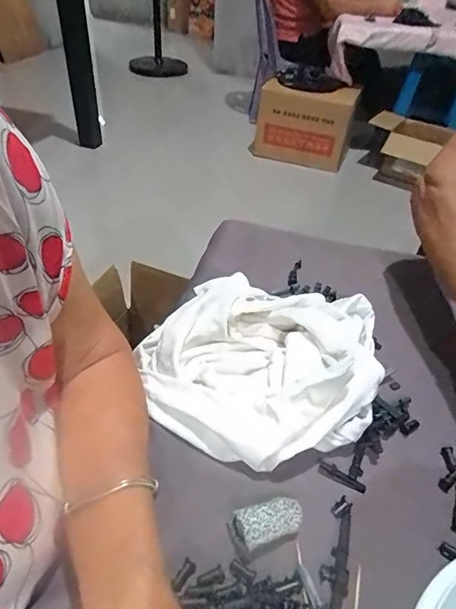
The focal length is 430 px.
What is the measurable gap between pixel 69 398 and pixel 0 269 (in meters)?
0.117

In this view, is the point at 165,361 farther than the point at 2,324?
Yes

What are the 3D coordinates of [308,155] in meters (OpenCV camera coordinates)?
(0.350, -0.649, 1.873)

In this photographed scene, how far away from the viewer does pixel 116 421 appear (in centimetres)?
29.2

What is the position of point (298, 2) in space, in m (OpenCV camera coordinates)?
(0.302, -1.288, 1.837)

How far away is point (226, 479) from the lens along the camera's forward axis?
0.314 meters

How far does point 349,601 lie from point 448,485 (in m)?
0.113

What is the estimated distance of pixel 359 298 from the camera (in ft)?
1.366

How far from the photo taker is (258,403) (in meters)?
0.327

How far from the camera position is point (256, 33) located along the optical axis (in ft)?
7.100

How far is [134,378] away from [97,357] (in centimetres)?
3.3

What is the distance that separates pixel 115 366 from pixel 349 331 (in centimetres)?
19.0

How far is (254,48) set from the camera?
2.252 m

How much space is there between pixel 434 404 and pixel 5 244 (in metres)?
0.348

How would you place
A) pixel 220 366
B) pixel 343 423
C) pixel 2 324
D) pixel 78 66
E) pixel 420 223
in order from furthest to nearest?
pixel 78 66 > pixel 420 223 > pixel 220 366 > pixel 343 423 > pixel 2 324

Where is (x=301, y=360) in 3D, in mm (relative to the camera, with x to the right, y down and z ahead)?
(58, 44, 338)

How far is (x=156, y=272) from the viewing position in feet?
2.746

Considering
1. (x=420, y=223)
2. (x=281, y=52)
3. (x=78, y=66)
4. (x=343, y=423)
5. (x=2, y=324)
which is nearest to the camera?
(x=2, y=324)

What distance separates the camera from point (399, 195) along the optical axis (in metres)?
1.783

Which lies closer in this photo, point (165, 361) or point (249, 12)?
point (165, 361)

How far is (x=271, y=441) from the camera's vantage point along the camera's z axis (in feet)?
1.012

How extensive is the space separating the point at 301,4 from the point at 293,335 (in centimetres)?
197.1

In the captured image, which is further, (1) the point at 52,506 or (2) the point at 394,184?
(2) the point at 394,184
